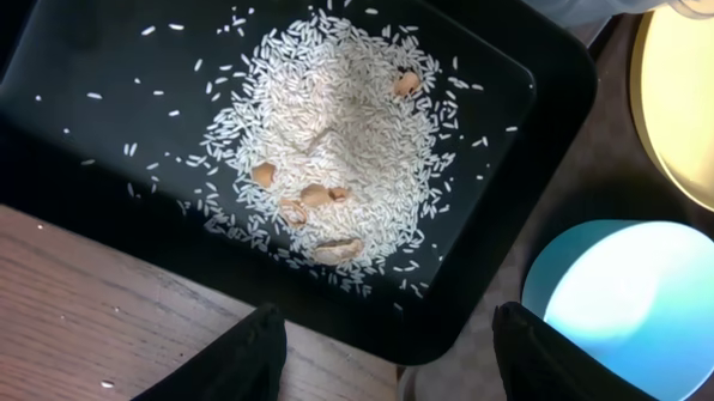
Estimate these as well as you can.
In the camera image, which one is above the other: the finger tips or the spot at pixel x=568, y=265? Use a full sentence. In the camera image, the spot at pixel x=568, y=265 is above the finger tips.
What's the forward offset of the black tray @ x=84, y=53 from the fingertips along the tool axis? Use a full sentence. Moving straight along its axis, the tool tip reaches the level of the black tray @ x=84, y=53 after 12.8 centimetres.
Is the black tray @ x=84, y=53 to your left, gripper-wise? Yes
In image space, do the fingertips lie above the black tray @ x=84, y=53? No.
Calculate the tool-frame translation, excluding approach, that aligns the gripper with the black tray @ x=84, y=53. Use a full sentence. In the gripper's frame, pointing the fingers straight at the black tray @ x=84, y=53 calls for a shift of 14.9 centimetres to the left and 4.8 centimetres up.
